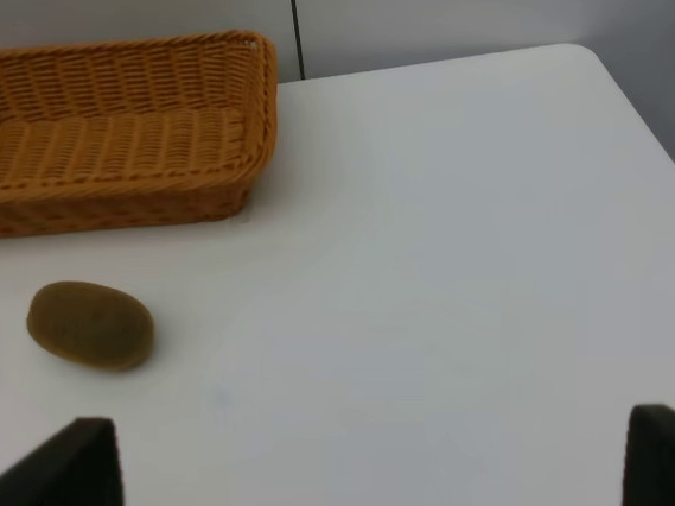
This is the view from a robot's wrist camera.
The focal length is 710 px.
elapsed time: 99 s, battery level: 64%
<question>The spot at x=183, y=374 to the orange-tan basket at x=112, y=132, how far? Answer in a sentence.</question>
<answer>As the crow flies, the spot at x=183, y=374 to the orange-tan basket at x=112, y=132 is 27.7 cm.</answer>
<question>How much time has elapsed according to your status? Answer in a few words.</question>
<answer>99 s</answer>
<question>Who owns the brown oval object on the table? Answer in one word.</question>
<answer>Unknown</answer>
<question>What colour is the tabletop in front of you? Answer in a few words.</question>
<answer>White</answer>
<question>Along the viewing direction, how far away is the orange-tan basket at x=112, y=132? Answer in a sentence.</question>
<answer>The distance from the camera to the orange-tan basket at x=112, y=132 is 63.5 cm.</answer>
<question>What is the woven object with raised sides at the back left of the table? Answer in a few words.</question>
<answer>A wicker basket</answer>
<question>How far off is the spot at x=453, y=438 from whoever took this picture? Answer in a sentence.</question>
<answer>In camera coordinates, the spot at x=453, y=438 has a depth of 40.4 cm.</answer>
